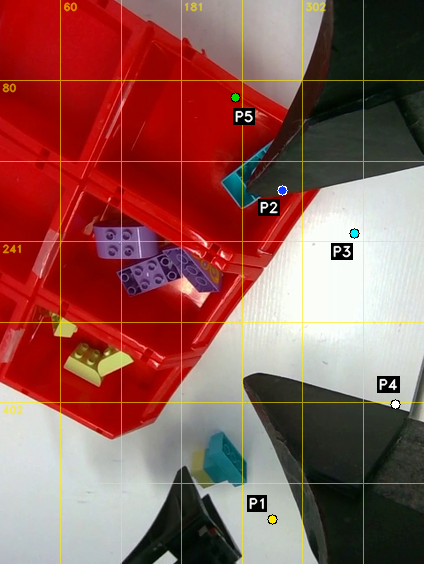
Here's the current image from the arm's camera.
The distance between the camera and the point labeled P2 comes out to 5 in.
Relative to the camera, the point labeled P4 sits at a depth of 17 in.
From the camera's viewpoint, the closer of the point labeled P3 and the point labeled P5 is the point labeled P5.
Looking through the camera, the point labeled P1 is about 20 in away.
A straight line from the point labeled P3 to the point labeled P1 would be 17 in long.
